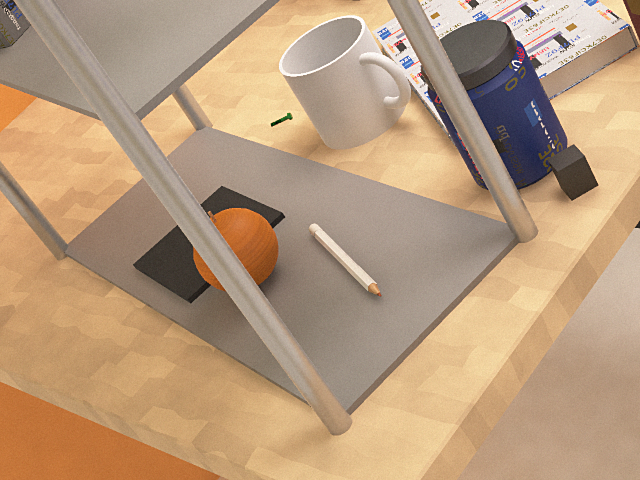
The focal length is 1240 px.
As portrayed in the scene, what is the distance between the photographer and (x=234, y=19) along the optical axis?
27.99 inches

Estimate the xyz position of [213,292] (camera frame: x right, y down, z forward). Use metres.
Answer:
(-0.086, 0.042, 1.000)

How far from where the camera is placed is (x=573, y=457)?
1.520 m

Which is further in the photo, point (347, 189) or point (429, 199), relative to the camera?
point (347, 189)

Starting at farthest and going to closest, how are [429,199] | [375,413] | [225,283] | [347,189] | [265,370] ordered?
1. [347,189]
2. [429,199]
3. [265,370]
4. [375,413]
5. [225,283]

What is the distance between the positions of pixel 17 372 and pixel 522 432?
751 millimetres

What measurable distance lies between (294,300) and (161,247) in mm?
197

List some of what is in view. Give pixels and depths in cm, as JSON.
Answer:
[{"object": "mug", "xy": [347, 84], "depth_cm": 103.9}, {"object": "block", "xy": [573, 172], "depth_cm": 86.0}]

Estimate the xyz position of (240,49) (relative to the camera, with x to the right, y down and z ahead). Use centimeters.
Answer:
(-8.7, -20.9, 135.5)

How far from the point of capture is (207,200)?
3.641 ft

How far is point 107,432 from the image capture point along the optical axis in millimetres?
1680

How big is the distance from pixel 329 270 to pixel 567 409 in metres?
0.737

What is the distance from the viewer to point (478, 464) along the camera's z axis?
1.588 m

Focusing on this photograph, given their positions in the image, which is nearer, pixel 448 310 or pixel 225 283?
pixel 225 283

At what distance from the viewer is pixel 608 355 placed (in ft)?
5.313

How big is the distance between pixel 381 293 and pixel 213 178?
0.310 meters

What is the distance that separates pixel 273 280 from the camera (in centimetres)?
97.1

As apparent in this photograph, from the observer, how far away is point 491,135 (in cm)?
87.7
